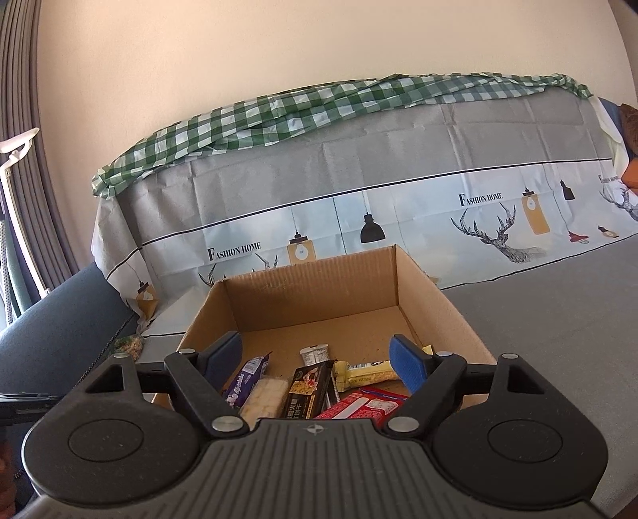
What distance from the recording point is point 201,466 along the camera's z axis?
0.04 m

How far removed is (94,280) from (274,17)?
868 mm

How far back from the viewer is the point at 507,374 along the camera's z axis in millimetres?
73

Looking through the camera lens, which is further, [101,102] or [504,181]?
[101,102]

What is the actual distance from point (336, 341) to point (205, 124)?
59.3 centimetres

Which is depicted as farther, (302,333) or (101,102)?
(101,102)

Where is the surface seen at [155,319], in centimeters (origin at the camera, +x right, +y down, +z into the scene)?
(-37.1, 12.1, 61.0)

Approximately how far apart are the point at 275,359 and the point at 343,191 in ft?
1.38

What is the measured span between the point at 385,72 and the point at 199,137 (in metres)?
0.53

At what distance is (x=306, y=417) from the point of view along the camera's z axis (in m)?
0.27

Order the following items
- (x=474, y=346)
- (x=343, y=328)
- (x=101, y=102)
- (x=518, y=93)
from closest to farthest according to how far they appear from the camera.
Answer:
(x=474, y=346)
(x=343, y=328)
(x=518, y=93)
(x=101, y=102)

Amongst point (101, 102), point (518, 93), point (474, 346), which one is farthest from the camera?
point (101, 102)

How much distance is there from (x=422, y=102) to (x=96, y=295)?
885 mm

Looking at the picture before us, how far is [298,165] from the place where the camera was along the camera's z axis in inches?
26.00

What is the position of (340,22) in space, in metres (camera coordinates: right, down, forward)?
(0.072, -0.718, 0.653)

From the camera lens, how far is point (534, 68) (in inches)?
24.92

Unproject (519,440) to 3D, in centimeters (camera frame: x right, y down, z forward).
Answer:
(4.3, 3.6, 4.4)

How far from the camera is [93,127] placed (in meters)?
0.74

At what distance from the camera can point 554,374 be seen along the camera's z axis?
0.27 metres

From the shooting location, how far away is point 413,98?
623 millimetres

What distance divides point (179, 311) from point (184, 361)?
2.009ft

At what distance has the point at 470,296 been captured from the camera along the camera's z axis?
18.83 inches

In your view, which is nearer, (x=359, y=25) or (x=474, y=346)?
(x=474, y=346)
